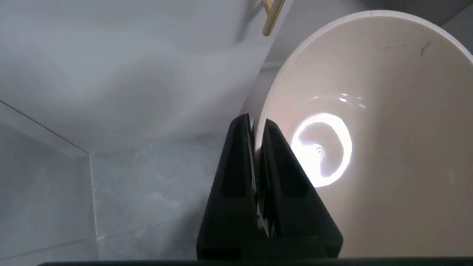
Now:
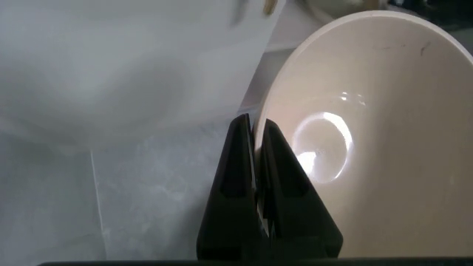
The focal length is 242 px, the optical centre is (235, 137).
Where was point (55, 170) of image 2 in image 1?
[57, 172]
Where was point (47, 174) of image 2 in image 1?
[50, 175]
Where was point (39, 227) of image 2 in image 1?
[39, 226]
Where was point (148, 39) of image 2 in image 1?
[165, 49]
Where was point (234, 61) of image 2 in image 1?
[235, 73]
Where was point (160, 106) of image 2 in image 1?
[164, 112]
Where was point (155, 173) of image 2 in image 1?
[152, 180]
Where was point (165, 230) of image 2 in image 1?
[159, 237]
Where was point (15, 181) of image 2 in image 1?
[21, 178]
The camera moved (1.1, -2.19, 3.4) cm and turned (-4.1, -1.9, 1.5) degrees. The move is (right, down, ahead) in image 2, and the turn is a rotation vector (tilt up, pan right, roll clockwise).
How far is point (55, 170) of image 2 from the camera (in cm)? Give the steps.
Same point in image 1: (57, 172)
Lens distortion: small
With the camera's turn undone = (57, 172) rotated by (4.1, 1.9, -1.5) degrees = (71, 158)
Parallax in x = 71 − 55 = 16 px
Pixels from centre = 71 − 235 = -164 px
Depth = (focal length × move right − pixels from centre × move ahead) / parallax = (242 × 1.1 − (-164) × 3.4) / 16 = (266.2 − (-557.6)) / 16 = 823.8 / 16 = 51.5 cm
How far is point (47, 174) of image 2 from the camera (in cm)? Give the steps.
Same point in image 1: (50, 175)
Lens distortion: small
With the camera's turn undone = (50, 175) rotated by (4.1, 1.9, -1.5) degrees = (65, 161)
Parallax in x = 65 − 47 = 18 px
Pixels from centre = 65 − 235 = -170 px
Depth = (focal length × move right − pixels from centre × move ahead) / parallax = (242 × 1.1 − (-170) × 3.4) / 18 = (266.2 − (-578)) / 18 = 844.2 / 18 = 46.9 cm
